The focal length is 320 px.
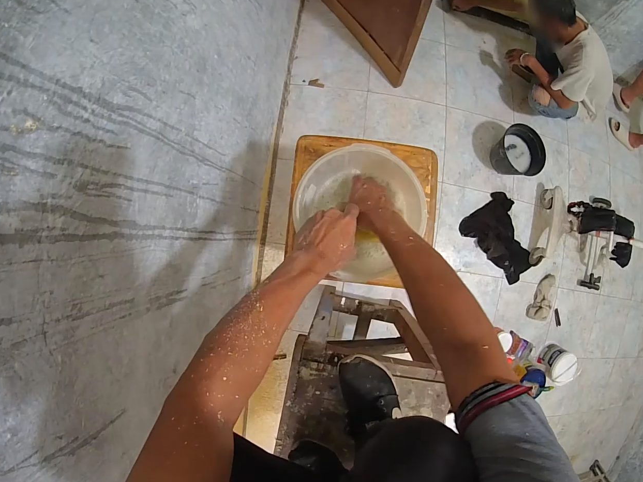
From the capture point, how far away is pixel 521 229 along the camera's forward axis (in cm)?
132.3

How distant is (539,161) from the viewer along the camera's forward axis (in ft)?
3.76

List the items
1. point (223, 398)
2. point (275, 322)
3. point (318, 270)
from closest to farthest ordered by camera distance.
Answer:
point (223, 398), point (275, 322), point (318, 270)

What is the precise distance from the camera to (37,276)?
26.9cm

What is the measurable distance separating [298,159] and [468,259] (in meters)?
1.05

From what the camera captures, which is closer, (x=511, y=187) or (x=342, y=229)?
(x=342, y=229)

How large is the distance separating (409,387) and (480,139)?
1.24m

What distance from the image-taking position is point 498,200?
1.33 metres

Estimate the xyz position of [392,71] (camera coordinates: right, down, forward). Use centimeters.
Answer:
(33.2, -76.9, 127.5)

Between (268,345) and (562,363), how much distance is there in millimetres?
1572

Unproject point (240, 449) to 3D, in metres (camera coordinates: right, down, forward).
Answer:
(-0.128, 0.343, 0.429)

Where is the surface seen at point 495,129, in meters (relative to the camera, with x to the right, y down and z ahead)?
(0.863, -0.555, 1.325)

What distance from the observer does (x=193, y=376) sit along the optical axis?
26.3 cm

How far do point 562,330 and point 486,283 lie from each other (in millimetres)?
597

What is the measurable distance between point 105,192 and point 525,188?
1640mm

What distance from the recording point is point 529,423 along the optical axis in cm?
21.1

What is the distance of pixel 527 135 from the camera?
117.2 centimetres

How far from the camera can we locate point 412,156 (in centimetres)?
65.7

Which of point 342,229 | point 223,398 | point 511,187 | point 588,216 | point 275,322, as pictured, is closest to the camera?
point 223,398

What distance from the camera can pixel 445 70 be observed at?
1359mm

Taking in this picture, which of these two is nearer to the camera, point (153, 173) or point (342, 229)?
point (342, 229)

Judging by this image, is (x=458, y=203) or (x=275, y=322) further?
(x=458, y=203)

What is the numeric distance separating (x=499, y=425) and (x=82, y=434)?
22.47 inches
